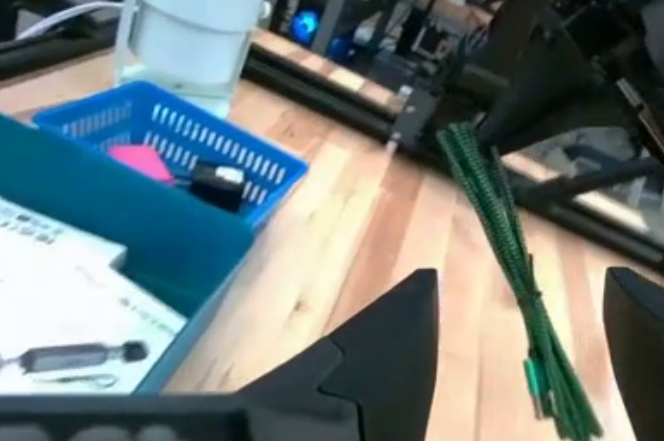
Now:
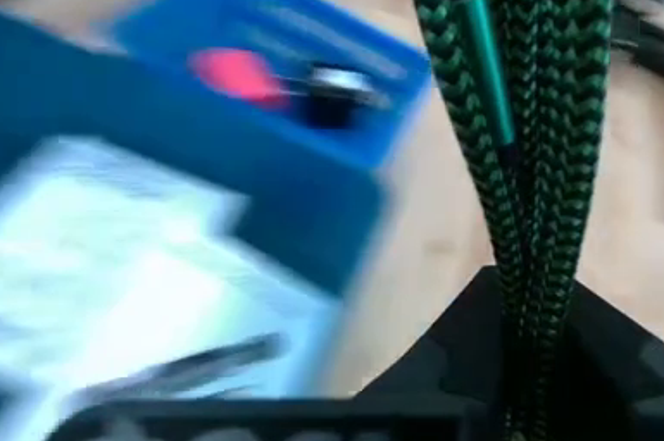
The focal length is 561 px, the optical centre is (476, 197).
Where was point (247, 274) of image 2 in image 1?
[122, 294]
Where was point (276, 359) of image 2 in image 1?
[137, 357]
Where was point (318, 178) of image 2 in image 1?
[192, 229]
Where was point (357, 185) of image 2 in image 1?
[224, 233]
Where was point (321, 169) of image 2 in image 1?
[195, 221]
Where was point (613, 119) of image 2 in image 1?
[461, 228]
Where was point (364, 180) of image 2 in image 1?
[229, 228]
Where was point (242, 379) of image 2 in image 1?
[104, 366]
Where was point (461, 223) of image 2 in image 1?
[317, 288]
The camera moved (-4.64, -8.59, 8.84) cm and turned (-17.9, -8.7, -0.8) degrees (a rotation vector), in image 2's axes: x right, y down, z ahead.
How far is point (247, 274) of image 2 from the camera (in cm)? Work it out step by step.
Match in image 1: (122, 294)
Lens distortion: small
Corrected for the turn = (122, 294) rotated by (17.9, 8.7, 0.8) degrees = (233, 112)
Parallax in y = 112 - 274 = -162 px
Pixels from centre = 112 - 197 = -85 px
Depth = (focal length * move down - pixels from centre * move ahead) / parallax = (561 * (-8.59) - (-85) * 8.84) / (-162) = (-4818.99 - (-751.4)) / (-162) = -4067.59 / (-162) = 25.1 cm
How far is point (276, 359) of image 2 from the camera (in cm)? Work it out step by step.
Match in image 1: (137, 357)
Lens distortion: small
Corrected for the turn = (137, 357) rotated by (17.9, 8.7, 0.8) degrees = (253, 169)
Parallax in y = 169 - 359 = -190 px
Pixels from centre = 169 - 197 = -28 px
Depth = (focal length * move down - pixels from centre * move ahead) / parallax = (561 * (-8.59) - (-28) * 8.84) / (-190) = (-4818.99 - (-247.52)) / (-190) = -4571.47 / (-190) = 24.1 cm
